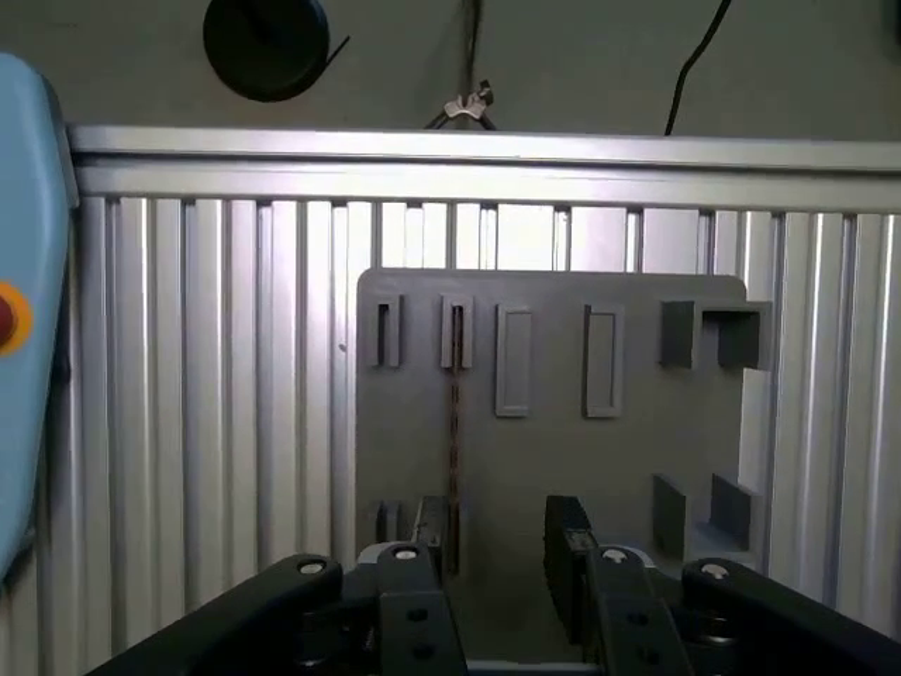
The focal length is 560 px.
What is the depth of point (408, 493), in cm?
29.4
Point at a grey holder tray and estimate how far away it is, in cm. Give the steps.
Position in the image: (601, 379)
Edges: (356, 462), (736, 470)
Span in pixels = sqrt((736 - 356)**2 + (470 - 462)**2) = 380 px
Actual span ~ 20.5 cm
Depth = focal length * actual span / span in pixels = 560 * 20.5 / 380 = 30.2 cm
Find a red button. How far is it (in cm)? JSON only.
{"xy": [7, 317], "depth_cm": 25.3}
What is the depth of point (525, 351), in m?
0.29
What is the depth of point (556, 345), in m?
0.29
